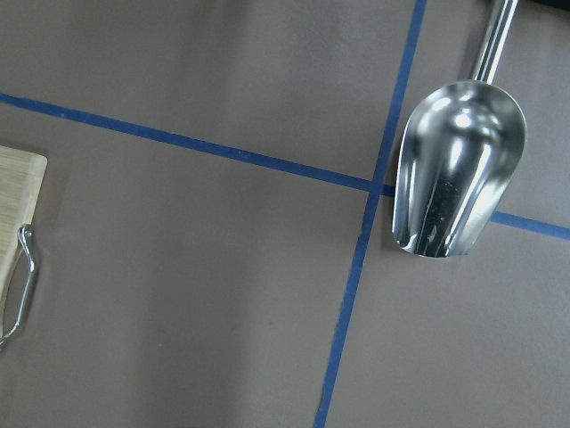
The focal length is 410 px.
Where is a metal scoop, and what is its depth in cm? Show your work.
Position in the image: (455, 168)
Opposite edges: (417, 105), (522, 153)
Size in the image = sqrt((522 - 417)^2 + (153 - 105)^2) = 115 px
Physical size ≈ 9.3 cm
Distance = focal length * physical size / size in the image = 410 * 9.3 / 115 = 33.2 cm
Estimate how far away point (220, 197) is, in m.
0.365
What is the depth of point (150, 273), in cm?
36.1
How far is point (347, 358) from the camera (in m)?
0.360
